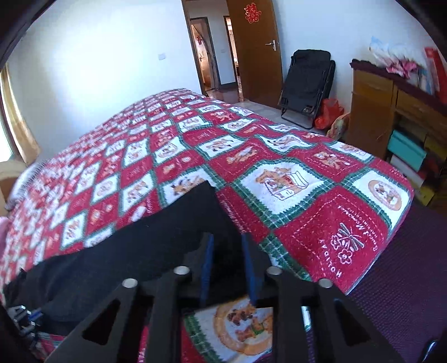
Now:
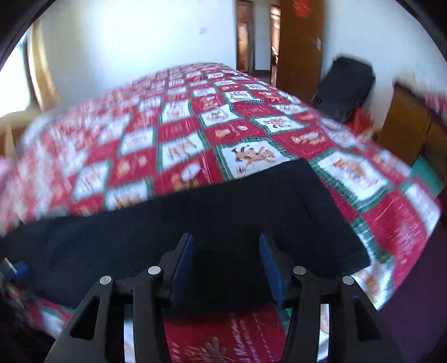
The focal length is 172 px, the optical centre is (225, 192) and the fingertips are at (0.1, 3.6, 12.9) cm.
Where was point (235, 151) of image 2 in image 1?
[174, 186]
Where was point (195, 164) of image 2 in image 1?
[142, 205]
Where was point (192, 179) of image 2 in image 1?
[139, 219]
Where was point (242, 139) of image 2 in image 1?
[181, 172]
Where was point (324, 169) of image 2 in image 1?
[246, 187]
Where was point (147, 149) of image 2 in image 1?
[112, 195]
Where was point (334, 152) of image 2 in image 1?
[260, 165]
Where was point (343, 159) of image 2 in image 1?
[267, 171]
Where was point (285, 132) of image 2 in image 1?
[223, 154]
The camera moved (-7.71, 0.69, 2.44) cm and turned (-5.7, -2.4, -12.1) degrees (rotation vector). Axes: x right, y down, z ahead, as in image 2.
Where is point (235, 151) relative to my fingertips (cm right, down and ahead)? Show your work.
Same point in image 1: (174, 186)
Lens distortion: small
Corrected for the turn = (174, 186) rotated by (5.7, 2.4, 12.1) degrees = (185, 159)
Parallax in x = 185 − 235 = -50 px
Pixels from centre = 185 − 225 = -40 px
Depth = (focal length × move right − pixels from centre × move ahead) / parallax = (172 × (-7.71) − (-40) × 2.44) / (-50) = (-1326.12 − (-97.6)) / (-50) = -1228.52 / (-50) = 24.6 cm
Right of the camera ≈ 1.5 cm
Down from the camera ≈ -6.0 cm
Offset = (right, down, depth) − fingertips = (1.5, -6.0, 24.6) − (0.1, 3.6, 12.9) = (1.4, -9.6, 11.7) cm
Between the fingers? no
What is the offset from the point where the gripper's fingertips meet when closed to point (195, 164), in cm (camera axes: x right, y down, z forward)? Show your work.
Same point in image 1: (142, 205)
Lens distortion: too large to triangulate
Depth by eye ≈ 22.9 cm
Right of the camera = (x − centre x) × depth / focal length = (195 − 225) × 22.9 / 172 = -4.0 cm
Down from the camera = (y − centre y) × depth / focal length = (164 − 192) × 22.9 / 172 = -3.7 cm
Offset = (right, down, depth) − fingertips = (-4.0, -3.7, 22.9) − (0.1, 3.6, 12.9) = (-4.1, -7.3, 10.0) cm
Between the fingers? no
